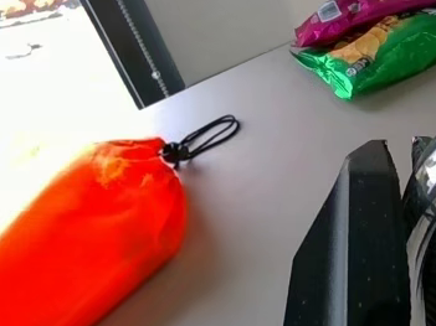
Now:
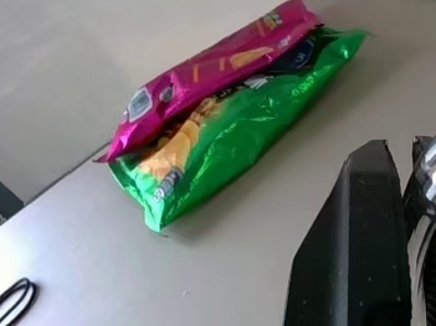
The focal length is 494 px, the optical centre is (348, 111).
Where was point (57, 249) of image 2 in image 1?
[252, 102]
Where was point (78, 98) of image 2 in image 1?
[249, 11]
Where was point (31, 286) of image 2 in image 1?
[235, 121]
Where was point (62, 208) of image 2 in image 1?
[251, 79]
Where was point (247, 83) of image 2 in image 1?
[425, 11]
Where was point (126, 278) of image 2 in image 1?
[317, 124]
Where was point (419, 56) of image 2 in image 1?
out of view
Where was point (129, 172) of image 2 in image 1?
[318, 58]
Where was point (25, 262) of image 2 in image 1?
[225, 106]
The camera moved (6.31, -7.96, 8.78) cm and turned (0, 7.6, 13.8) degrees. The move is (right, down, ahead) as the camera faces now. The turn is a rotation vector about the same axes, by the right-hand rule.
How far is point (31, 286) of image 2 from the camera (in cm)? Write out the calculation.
Same point in image 1: (235, 121)
Lens distortion: too large to triangulate
Depth by eye: about 32.5 cm
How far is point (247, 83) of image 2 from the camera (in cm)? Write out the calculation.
Same point in image 1: (425, 11)
Lens distortion: small
With the camera's turn undone = (425, 11) rotated by (0, -7.6, -13.8) degrees = (334, 4)
Shift in x = 334 - 247 = 87 px
Pixels from centre = 334 - 348 = -14 px
Depth = (focal length * move right - pixels from centre * move ahead) / shift = (494 * 6.31 - (-14) * 8.78) / 87 = (3117.14 - (-122.92)) / 87 = 3240.06 / 87 = 37.2 cm
